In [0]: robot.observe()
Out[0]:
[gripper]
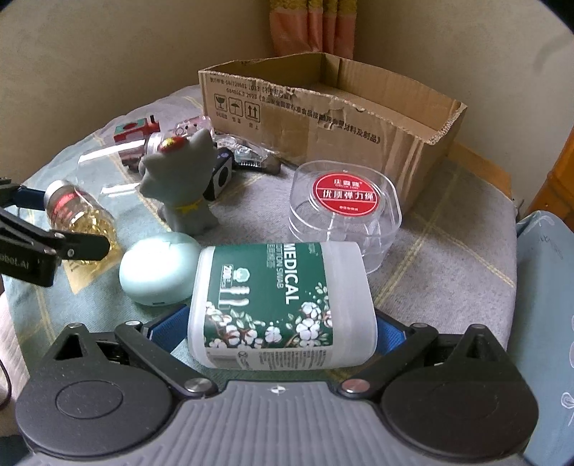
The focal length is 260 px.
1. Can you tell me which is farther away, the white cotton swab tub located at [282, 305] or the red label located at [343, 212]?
the red label
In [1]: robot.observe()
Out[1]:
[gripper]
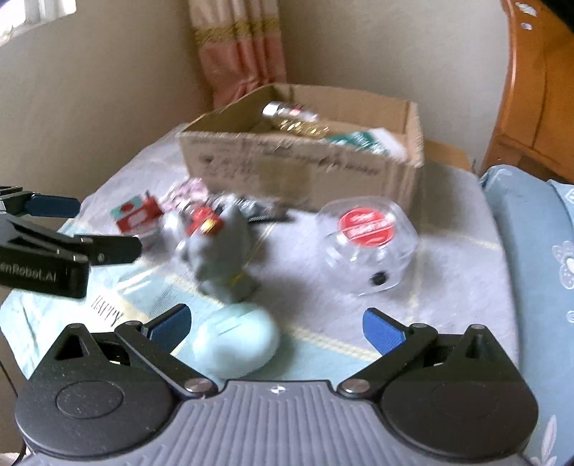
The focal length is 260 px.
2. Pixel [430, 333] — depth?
8.1 centimeters
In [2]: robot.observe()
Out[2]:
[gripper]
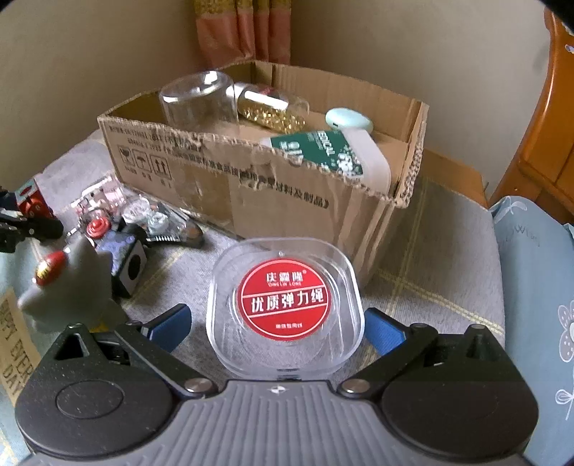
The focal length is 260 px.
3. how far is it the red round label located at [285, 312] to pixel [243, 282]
2.5 centimeters
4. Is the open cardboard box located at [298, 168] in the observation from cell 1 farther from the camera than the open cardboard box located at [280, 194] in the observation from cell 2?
yep
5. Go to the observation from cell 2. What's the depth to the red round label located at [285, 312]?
11.8 centimeters
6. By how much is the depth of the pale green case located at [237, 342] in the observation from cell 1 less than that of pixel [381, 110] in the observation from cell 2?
12.6 centimeters
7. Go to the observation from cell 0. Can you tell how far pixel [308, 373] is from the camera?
13.1 centimeters
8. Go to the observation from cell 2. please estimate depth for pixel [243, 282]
12.7 centimeters
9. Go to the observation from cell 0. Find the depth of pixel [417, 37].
56.6 centimeters
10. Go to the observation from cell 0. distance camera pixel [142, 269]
14.6 centimeters
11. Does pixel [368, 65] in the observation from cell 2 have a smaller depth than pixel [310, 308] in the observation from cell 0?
nope
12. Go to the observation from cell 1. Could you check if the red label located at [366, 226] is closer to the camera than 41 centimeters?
yep
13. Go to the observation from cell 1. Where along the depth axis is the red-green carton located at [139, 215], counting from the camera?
22.8 centimeters
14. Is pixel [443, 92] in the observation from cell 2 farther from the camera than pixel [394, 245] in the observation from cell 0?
yep
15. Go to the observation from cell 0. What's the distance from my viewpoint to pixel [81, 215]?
15.0 centimeters
